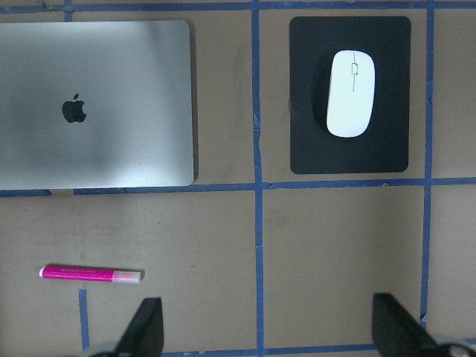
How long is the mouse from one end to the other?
It's 111 millimetres long.
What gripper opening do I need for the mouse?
Roughly 60 millimetres.
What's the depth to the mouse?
Estimated at 444 millimetres.
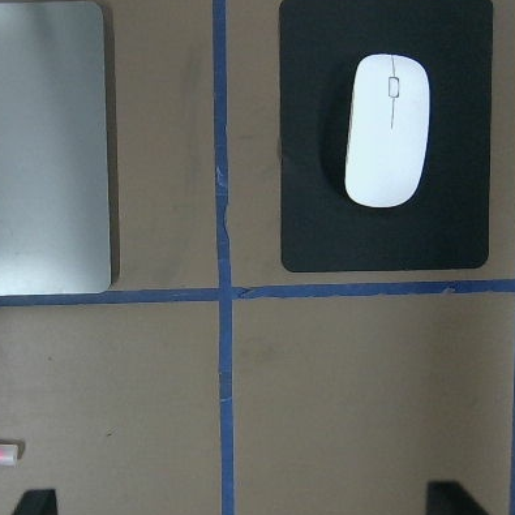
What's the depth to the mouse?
Estimated at 443 millimetres.
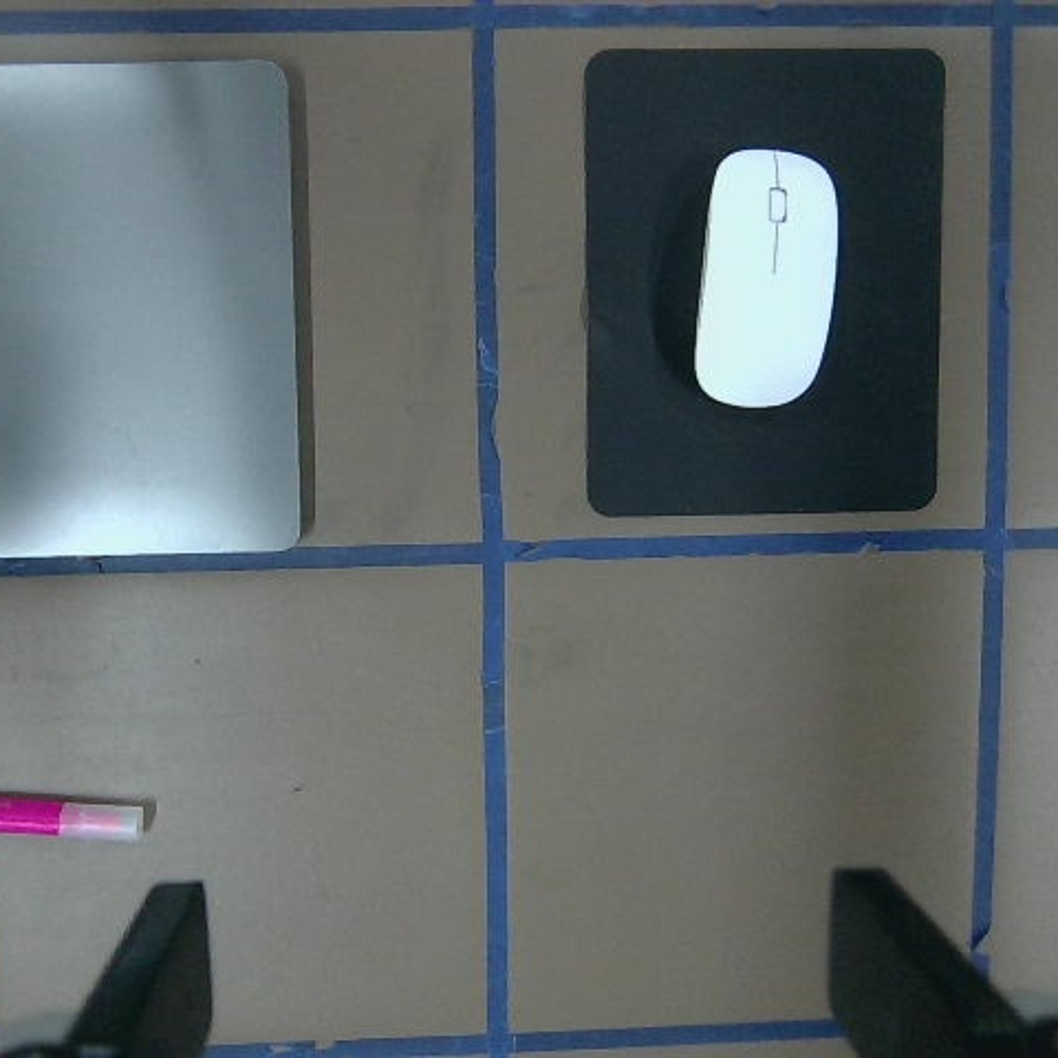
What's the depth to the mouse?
Estimated at 444 millimetres.
